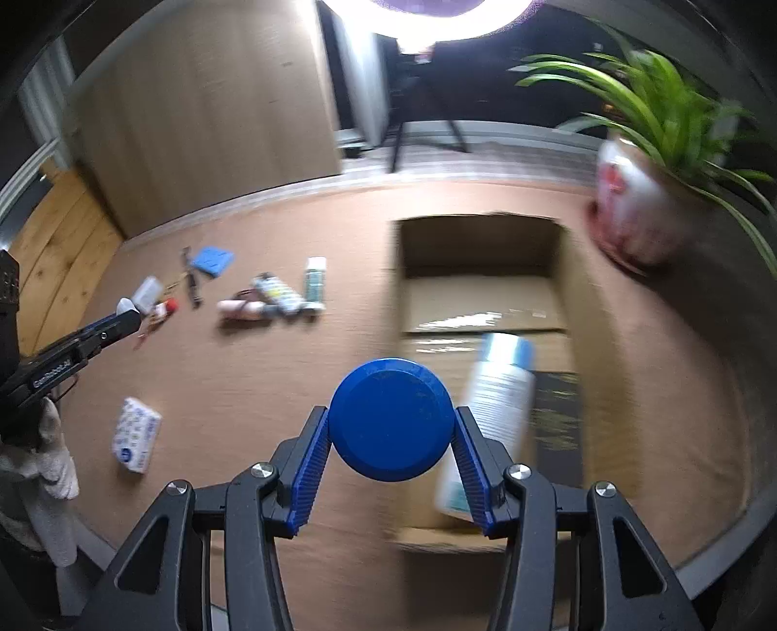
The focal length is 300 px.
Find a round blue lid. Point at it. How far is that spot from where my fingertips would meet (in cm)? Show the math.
Where the fingertips would meet: pixel (392, 419), depth ~ 12.9 cm
Round blue lid: pixel (391, 420), depth ~ 10.3 cm
Ahead = object depth - fingertip depth = 10.3 - 12.9 = -2.6 cm
Right of the fingertips ~ -0.1 cm
Down from the fingertips ~ -0.7 cm
Distance = sqrt(ahead**2 + right**2 + down**2) = sqrt((-2.6)**2 + (-0.1)**2 + (-0.7)**2) = 2.7 cm
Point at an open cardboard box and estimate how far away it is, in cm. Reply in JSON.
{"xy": [485, 271], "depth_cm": 29.1}
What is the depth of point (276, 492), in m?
0.070
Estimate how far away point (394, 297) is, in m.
0.235
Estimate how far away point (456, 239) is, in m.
0.272
